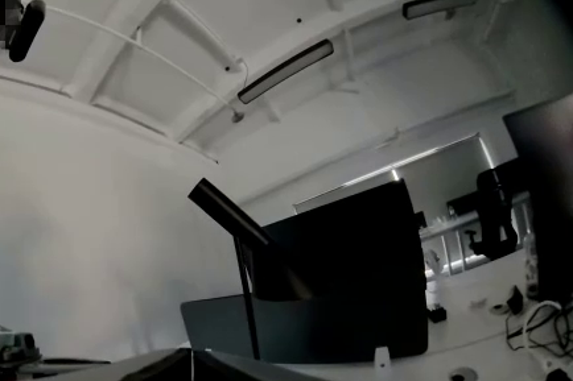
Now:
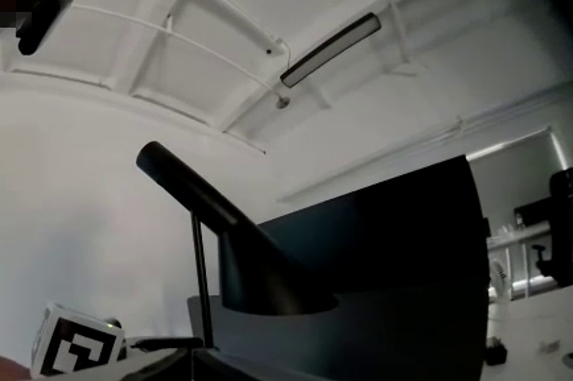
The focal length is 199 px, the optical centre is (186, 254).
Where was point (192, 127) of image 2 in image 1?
[150, 137]
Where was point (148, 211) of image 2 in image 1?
[114, 222]
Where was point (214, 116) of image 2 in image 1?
[171, 127]
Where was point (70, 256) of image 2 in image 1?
[38, 273]
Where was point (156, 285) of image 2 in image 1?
[128, 296]
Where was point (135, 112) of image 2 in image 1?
[95, 121]
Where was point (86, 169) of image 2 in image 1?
[48, 180]
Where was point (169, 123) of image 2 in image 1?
[128, 133]
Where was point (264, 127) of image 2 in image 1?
[218, 138]
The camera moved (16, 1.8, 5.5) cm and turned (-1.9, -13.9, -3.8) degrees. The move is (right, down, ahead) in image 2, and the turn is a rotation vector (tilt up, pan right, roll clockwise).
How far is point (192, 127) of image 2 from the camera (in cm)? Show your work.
In image 1: (150, 137)
Lens distortion: too large to triangulate
Depth by eye ~ 255.5 cm
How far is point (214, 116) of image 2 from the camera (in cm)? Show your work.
In image 1: (171, 127)
Lens distortion: too large to triangulate
Depth by eye ~ 276.7 cm
